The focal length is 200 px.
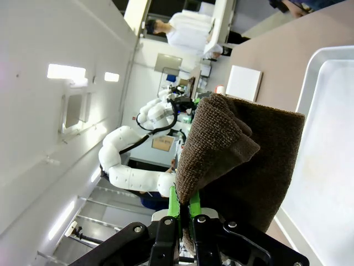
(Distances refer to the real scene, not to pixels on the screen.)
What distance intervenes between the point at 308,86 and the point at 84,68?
11.038 ft

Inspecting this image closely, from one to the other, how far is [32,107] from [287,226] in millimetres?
2455

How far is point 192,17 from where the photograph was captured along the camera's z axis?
210.7 centimetres

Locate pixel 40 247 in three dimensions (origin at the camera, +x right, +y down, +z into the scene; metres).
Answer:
(-1.996, 1.607, 2.133)

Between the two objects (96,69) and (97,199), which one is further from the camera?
(97,199)

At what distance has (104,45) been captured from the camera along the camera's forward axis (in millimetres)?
3577

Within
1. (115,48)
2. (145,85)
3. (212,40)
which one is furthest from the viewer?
(145,85)

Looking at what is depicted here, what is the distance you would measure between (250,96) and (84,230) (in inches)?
150.15

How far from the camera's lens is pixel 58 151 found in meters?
2.660

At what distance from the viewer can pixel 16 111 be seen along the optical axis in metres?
1.578

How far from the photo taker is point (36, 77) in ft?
5.934

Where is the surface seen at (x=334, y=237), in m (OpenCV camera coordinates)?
(0.245, 0.155, 0.215)

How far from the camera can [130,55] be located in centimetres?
553.4

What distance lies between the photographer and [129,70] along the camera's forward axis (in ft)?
19.209

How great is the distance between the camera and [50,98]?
2.217m

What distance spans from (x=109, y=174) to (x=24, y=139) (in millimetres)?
1593

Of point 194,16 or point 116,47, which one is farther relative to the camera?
point 116,47
